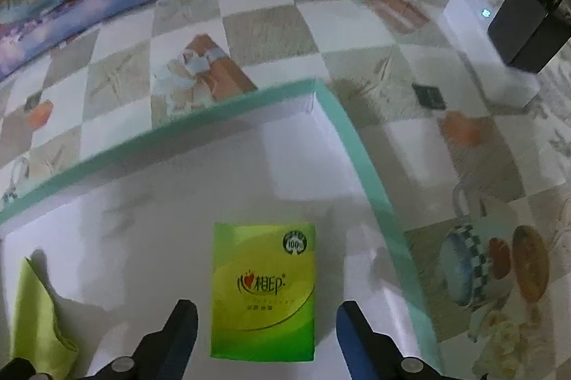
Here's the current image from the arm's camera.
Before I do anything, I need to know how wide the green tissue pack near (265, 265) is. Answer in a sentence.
To grasp the green tissue pack near (265, 265), the gripper must open about 45 mm.

